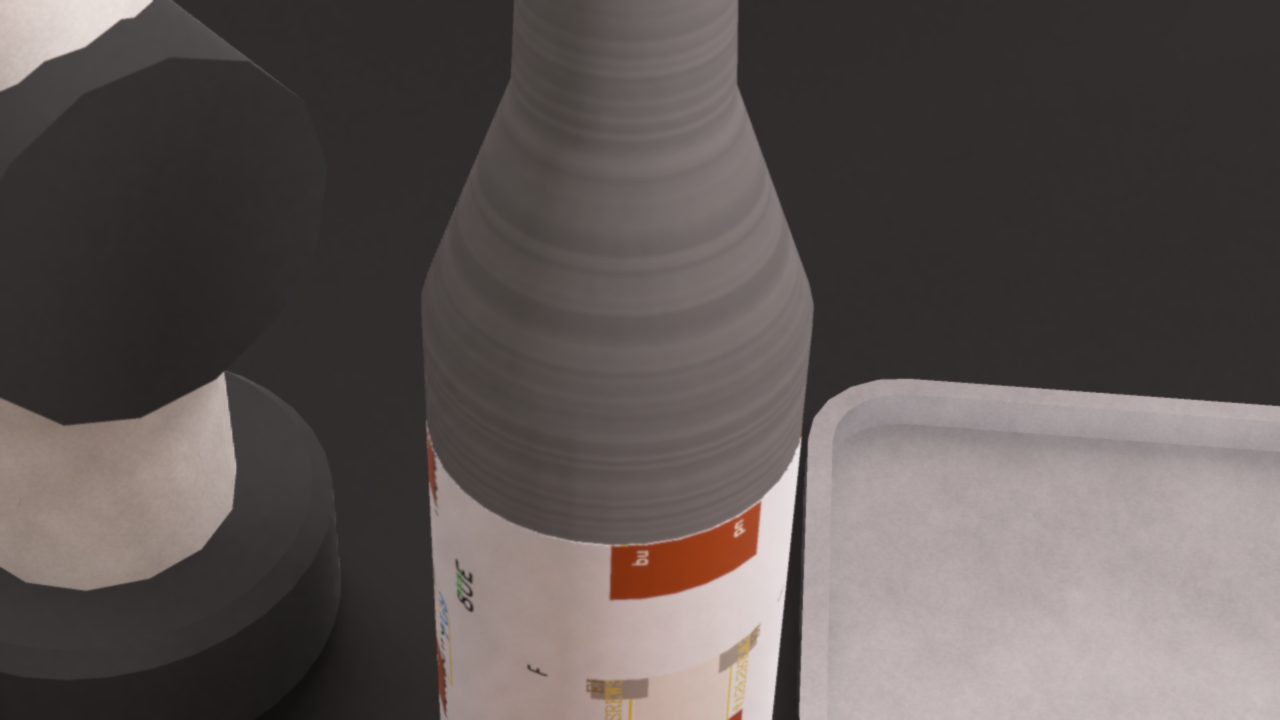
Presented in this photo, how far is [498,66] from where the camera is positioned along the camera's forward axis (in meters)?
0.63

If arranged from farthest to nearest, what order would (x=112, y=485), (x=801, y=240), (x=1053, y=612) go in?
(x=801, y=240) → (x=1053, y=612) → (x=112, y=485)

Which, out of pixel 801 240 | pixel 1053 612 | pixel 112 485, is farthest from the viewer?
pixel 801 240

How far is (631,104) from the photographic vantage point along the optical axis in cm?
29.5

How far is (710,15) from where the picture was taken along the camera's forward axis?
29.2 cm

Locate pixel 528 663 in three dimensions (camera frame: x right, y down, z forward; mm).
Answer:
(-18, 48, 352)

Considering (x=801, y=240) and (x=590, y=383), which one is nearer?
(x=590, y=383)

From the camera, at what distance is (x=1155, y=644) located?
0.47 meters

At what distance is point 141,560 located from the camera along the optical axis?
427 millimetres

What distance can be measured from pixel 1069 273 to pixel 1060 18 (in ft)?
0.40

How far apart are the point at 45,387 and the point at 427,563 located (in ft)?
0.43

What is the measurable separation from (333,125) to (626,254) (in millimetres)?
317

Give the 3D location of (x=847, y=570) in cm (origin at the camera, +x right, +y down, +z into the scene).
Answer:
(4.5, 4.6, 48.1)

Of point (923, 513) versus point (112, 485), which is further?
point (923, 513)

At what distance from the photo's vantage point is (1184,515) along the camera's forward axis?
49.7 cm

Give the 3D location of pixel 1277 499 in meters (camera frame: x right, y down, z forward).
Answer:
(0.145, 0.032, 0.502)

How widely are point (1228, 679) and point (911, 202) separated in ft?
0.57

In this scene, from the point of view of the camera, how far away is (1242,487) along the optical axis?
505mm

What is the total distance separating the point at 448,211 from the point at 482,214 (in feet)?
0.87

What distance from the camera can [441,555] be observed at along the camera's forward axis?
358 mm

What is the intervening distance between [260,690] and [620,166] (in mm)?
184

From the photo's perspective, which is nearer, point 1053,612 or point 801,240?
point 1053,612

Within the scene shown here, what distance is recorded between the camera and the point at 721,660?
0.36 m
